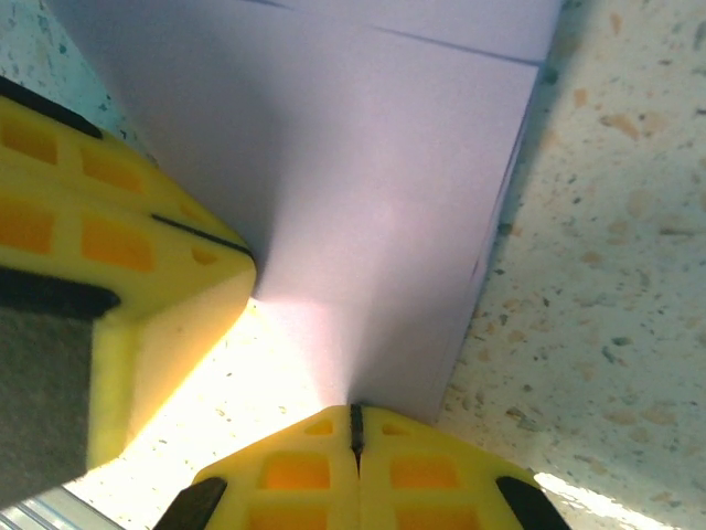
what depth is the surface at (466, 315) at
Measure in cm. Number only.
7.3

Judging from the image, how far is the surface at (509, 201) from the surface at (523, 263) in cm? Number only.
1.0

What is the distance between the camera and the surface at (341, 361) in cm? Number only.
8.8

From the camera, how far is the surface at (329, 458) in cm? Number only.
7.0

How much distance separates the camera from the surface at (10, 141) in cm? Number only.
6.6

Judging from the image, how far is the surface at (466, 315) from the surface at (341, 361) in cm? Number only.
2.9

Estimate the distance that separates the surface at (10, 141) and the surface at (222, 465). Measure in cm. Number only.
6.0

